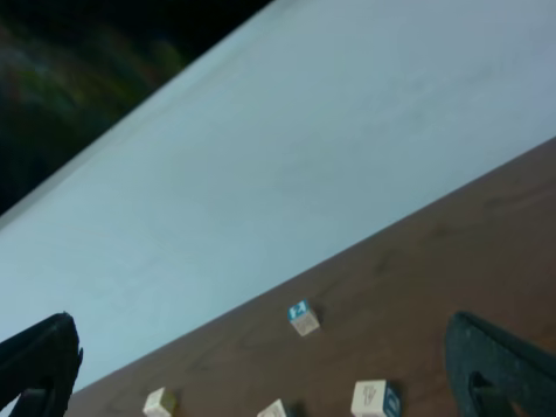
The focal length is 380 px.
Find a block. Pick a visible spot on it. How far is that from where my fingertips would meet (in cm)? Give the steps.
Where the fingertips would meet: pixel (255, 344), depth ≈ 9.5 cm
Block: pixel (374, 397), depth ≈ 33.0 cm
Ahead = object depth − fingertip depth = 33.0 − 9.5 = 23.5 cm
Right of the fingertips ≈ 10.4 cm
Down from the fingertips ≈ 13.4 cm
Total distance = √(ahead² + right² + down²) = √(23.5² + 10.4² + 13.4²) = 29.0 cm
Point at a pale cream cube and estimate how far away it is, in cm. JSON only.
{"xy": [157, 398], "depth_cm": 53.9}
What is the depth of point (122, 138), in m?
0.623
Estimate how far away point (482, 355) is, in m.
0.076
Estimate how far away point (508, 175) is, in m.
0.527
